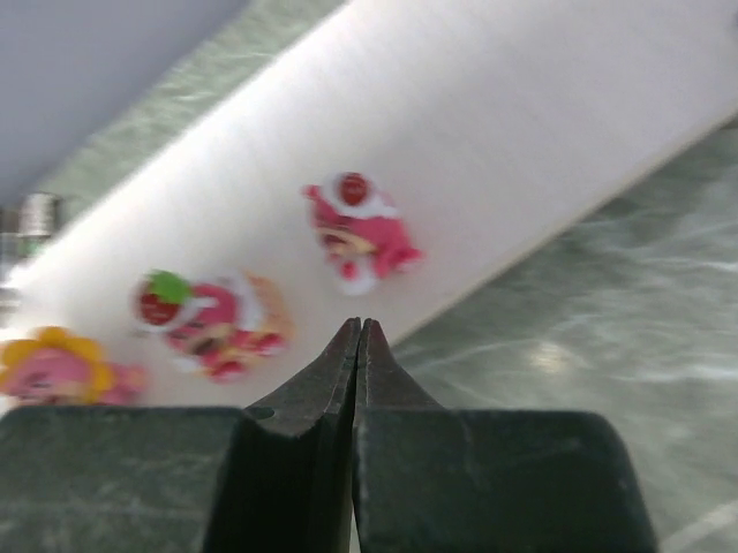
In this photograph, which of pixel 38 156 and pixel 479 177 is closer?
pixel 479 177

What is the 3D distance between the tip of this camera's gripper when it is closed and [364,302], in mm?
80

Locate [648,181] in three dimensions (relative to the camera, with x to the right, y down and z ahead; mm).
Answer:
(156, -53, 258)

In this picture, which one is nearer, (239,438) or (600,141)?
(239,438)

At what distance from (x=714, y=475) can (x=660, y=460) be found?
0.073 ft

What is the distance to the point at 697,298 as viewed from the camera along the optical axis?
0.234 meters

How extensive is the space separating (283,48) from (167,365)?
0.283 meters

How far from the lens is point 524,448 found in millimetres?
32

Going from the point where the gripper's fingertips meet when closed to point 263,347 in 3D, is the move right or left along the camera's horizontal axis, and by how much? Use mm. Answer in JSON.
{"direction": "left", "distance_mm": 51}

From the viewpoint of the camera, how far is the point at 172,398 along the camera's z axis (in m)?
0.253

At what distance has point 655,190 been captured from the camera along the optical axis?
0.838ft

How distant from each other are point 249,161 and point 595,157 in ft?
0.639

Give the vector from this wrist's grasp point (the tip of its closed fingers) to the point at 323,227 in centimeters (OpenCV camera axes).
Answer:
(-1.8, -3.8, 4.5)

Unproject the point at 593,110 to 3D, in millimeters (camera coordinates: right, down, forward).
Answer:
(103, -78, 214)

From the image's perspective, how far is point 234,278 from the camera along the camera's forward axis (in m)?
0.222

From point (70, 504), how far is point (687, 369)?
268 mm

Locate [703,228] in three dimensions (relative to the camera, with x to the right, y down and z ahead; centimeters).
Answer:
(17.6, -2.4, 24.2)

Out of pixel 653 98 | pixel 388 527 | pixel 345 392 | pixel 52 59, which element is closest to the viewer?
pixel 388 527

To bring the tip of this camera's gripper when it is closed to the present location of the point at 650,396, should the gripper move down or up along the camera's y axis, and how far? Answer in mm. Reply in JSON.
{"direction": "down", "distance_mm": 45}

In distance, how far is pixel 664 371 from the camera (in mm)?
231

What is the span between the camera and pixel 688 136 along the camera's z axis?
198mm

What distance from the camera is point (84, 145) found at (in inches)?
18.18

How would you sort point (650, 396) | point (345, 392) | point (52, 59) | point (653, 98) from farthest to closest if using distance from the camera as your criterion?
point (52, 59)
point (650, 396)
point (653, 98)
point (345, 392)

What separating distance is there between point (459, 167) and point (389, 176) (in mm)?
38

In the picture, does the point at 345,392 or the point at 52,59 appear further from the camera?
the point at 52,59

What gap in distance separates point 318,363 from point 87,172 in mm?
449

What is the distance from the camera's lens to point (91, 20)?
0.392 metres
